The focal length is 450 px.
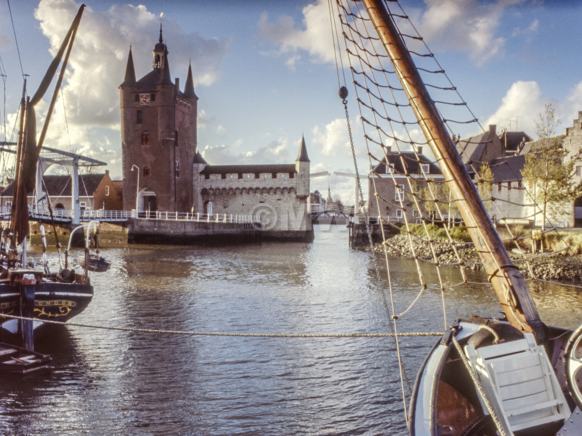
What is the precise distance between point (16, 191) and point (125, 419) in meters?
5.61

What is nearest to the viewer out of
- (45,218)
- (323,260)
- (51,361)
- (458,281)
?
(51,361)

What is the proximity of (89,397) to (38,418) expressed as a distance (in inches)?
32.3

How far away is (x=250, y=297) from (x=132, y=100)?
38974 mm

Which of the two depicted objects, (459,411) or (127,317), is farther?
(127,317)

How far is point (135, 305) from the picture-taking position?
13.1m

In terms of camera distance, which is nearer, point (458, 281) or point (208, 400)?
point (208, 400)

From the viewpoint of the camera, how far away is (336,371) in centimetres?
792

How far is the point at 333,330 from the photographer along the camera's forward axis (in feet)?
35.1

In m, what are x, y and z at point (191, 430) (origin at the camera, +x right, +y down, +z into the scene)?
(-1.31, 2.79, 5.99)

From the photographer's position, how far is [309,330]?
35.0ft

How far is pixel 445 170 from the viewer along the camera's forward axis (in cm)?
417

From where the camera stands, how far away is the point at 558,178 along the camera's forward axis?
69.3 feet

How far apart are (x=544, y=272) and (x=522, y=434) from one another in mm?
16545

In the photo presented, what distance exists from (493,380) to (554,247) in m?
19.2

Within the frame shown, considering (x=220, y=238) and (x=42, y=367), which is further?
(x=220, y=238)

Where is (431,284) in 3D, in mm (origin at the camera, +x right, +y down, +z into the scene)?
(5162, 2461, 16664)

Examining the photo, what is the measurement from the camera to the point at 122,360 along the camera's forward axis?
8.55 meters

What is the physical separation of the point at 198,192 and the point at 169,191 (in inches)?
195

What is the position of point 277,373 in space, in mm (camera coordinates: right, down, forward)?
(-226, 2704, 7901)

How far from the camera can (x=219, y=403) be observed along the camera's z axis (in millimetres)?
6812

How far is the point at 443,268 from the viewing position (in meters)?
21.8

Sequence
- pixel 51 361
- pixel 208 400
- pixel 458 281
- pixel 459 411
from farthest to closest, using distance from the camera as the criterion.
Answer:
pixel 458 281
pixel 51 361
pixel 208 400
pixel 459 411
